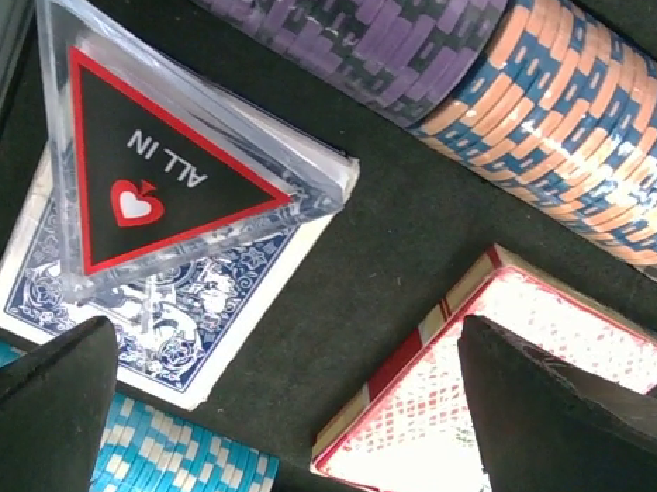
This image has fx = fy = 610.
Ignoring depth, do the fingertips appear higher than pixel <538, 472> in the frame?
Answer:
yes
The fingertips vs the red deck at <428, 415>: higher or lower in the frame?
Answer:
higher
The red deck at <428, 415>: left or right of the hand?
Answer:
right
